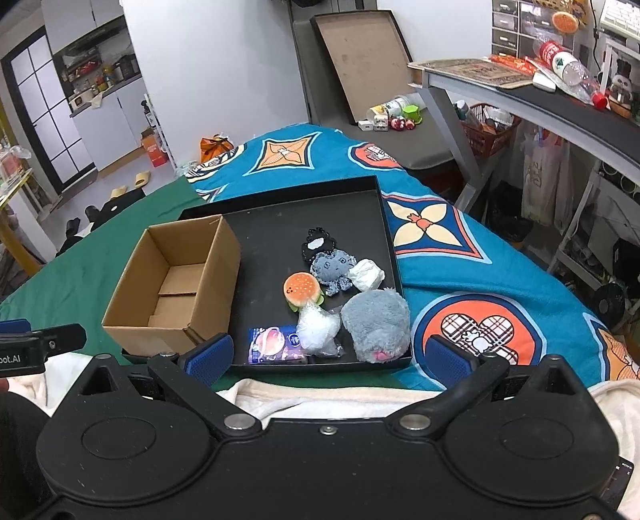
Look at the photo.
### To keep the part of the blue patterned cover at column 474, row 291 in the shot while discarding one half, right or left, which half goes?
left

### Which border of the frame, right or left, lies nearest the cardboard box at column 172, row 299?
left

